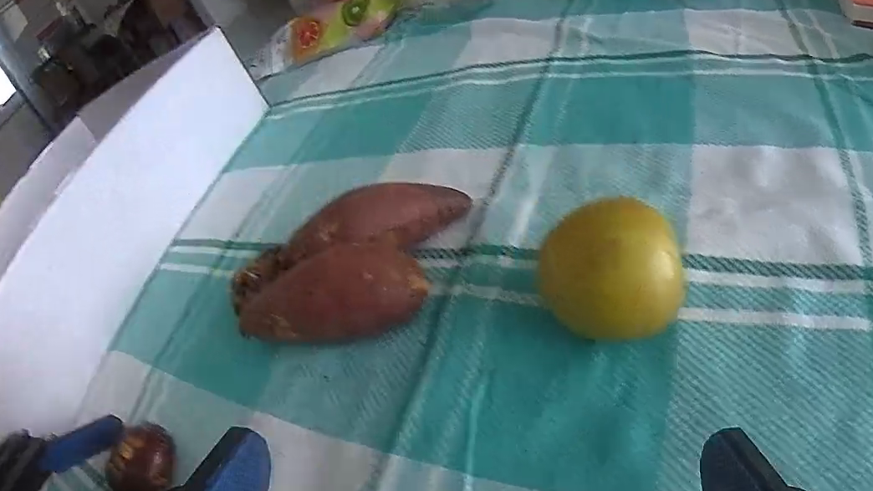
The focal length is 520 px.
In which direction, rightward or leftward from the camera, would a sideways sweep of the yellow-green fruit at 611,267 bring it into contact with the sweet potatoes?
Answer: leftward
Which side of the sweet potatoes, left or right in the image, would need padding to protect it from a sideways knock against the yellow-green fruit at 611,267?
Answer: right
